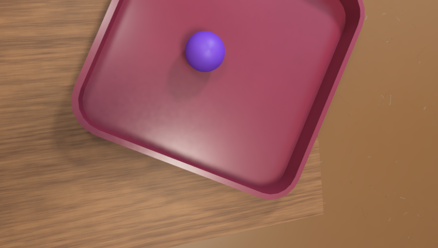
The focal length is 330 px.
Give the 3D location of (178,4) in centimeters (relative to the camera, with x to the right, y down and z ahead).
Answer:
(-4.1, -12.1, 33.5)

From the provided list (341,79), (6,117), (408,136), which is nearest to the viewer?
(6,117)

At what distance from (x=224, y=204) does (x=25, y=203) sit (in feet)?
0.66

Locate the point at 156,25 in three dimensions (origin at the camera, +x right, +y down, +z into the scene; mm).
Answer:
(-63, -99, 331)

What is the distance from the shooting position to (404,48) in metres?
0.41

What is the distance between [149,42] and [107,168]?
13.4 centimetres

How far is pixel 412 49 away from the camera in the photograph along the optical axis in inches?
16.32

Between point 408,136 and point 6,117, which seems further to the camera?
point 408,136

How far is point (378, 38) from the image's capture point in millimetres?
401

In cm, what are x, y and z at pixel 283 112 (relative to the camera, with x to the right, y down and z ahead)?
(7.4, -1.3, 37.3)

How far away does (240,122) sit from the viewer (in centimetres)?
36.1

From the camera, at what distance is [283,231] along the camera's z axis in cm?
38.9

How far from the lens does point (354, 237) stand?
16.34 inches

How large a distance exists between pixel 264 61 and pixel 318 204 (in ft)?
0.60

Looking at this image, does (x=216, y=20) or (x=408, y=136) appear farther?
(x=408, y=136)

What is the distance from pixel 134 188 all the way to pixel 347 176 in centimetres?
25.4

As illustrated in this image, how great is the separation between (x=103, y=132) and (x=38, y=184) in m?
0.09

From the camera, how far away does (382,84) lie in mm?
407

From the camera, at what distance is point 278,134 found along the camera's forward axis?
0.37 m

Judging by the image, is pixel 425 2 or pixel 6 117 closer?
pixel 6 117

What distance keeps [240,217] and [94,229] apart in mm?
157

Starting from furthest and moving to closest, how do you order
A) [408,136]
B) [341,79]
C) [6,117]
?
[408,136]
[341,79]
[6,117]

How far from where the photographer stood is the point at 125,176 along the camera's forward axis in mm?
338
